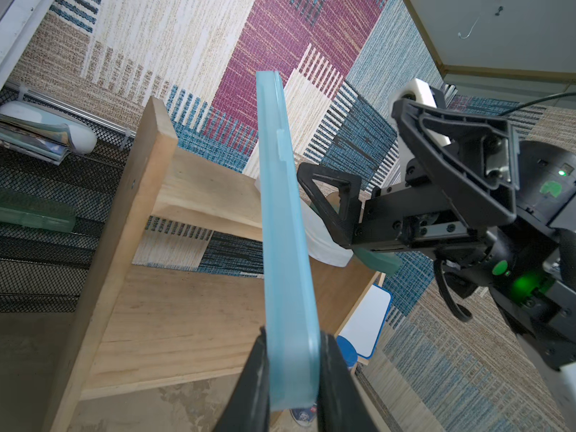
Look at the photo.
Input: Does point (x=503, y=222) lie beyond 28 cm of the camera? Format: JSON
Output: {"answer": false}
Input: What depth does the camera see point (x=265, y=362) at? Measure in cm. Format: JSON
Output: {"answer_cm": 7.9}
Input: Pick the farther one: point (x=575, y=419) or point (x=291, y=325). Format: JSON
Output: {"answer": "point (x=575, y=419)"}
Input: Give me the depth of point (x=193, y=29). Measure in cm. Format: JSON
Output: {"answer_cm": 41.5}
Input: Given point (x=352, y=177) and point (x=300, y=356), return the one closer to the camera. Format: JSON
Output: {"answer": "point (x=300, y=356)"}
